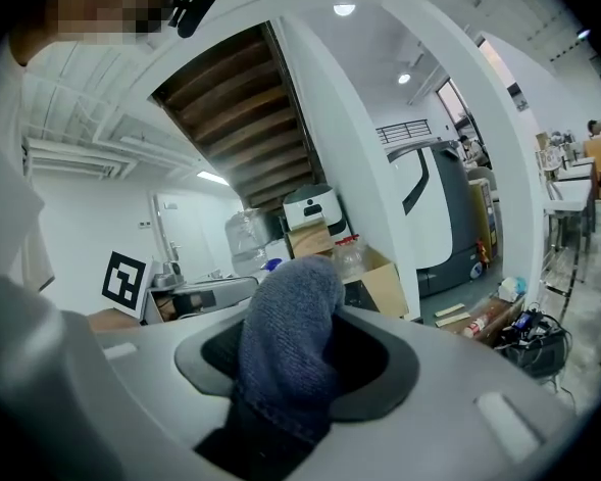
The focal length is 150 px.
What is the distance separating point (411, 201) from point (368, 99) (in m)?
5.08

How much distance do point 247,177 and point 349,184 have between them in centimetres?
156.4

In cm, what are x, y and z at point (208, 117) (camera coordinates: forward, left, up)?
(124.9, 102.2, 134.4)

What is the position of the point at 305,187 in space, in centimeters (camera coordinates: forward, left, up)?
(133.7, -4.7, 47.8)

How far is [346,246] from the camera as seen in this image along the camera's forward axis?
1.06 metres

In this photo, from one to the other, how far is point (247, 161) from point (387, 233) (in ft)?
6.23

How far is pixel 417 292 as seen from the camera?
0.66 m

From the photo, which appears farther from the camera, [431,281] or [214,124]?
[214,124]

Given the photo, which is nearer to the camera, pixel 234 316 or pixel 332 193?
pixel 234 316

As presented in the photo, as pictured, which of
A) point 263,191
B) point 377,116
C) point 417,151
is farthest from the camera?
point 377,116

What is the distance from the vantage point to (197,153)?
210.6cm

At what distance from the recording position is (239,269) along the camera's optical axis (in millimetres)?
1588

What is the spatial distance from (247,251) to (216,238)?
81.76 inches

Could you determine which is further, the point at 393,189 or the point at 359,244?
the point at 359,244

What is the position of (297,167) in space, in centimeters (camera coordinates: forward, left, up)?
(214.2, 4.3, 107.7)

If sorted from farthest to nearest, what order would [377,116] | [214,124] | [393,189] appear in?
[377,116] → [214,124] → [393,189]

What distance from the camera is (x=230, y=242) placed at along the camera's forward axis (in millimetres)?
1573

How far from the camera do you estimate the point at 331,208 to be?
4.357 ft

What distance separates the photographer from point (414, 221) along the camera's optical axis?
835 millimetres

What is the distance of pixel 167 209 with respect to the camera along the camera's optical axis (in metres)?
2.11

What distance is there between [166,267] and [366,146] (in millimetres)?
787

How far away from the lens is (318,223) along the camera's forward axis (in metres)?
1.15

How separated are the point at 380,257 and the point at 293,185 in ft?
6.28
